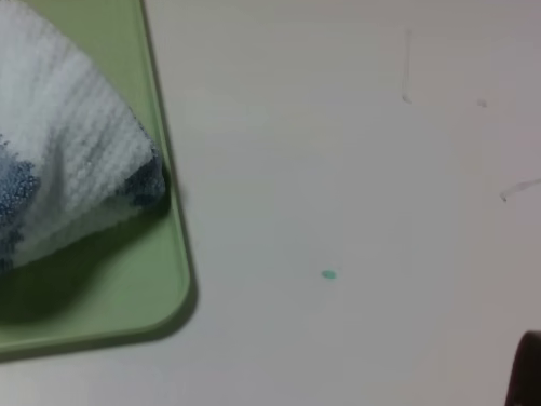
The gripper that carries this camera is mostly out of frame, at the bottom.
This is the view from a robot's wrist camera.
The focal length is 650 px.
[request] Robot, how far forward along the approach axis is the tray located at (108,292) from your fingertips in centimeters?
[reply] about 24.9 cm
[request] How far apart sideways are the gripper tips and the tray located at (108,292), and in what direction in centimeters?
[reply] 6.4 cm left
